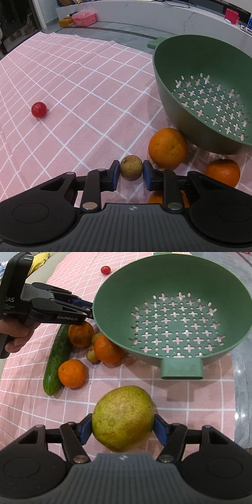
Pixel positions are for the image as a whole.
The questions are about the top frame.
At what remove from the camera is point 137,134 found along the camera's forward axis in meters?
0.192

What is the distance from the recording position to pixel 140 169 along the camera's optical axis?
141 mm

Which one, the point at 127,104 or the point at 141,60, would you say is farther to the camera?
the point at 141,60

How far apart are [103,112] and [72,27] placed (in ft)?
6.561

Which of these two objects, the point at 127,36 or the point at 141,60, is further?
the point at 127,36

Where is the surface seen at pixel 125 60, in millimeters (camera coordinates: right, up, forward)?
(-2, 136, 282)

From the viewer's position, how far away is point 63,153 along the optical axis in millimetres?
187

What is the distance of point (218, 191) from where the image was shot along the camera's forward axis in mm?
61

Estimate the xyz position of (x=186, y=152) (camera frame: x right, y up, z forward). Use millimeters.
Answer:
(67, -29, 149)

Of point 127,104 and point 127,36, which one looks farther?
point 127,36

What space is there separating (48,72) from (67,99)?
0.136 m

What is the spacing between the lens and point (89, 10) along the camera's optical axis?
1.421m

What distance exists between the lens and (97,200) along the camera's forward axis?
66 millimetres

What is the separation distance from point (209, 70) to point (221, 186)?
0.229m

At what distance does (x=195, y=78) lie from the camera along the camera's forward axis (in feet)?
0.767

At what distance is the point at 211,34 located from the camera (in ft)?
3.023

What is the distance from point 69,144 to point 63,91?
116 millimetres
